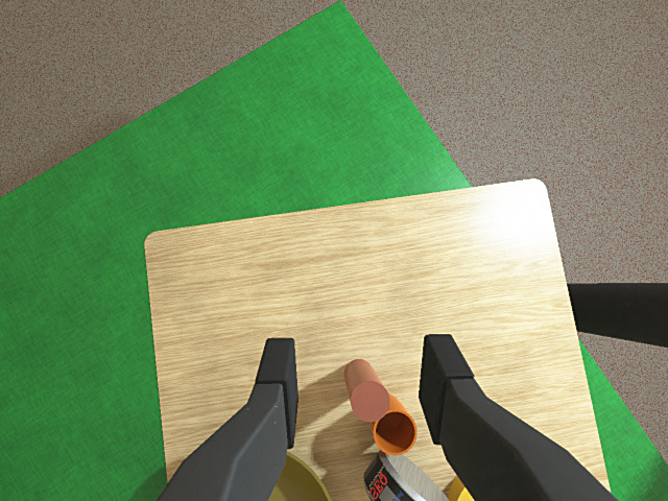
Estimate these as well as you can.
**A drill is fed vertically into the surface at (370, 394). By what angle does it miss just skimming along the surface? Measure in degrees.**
90

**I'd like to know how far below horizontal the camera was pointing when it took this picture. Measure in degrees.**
84

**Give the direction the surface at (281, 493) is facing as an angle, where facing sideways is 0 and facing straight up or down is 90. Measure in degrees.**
90

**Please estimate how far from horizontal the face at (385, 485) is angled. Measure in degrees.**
54

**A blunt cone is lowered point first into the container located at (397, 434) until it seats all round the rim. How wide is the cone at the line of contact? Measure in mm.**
37

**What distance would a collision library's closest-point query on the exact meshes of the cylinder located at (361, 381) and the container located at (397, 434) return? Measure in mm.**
10

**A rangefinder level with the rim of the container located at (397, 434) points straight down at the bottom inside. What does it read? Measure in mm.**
47

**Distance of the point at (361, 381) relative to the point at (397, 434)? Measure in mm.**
102

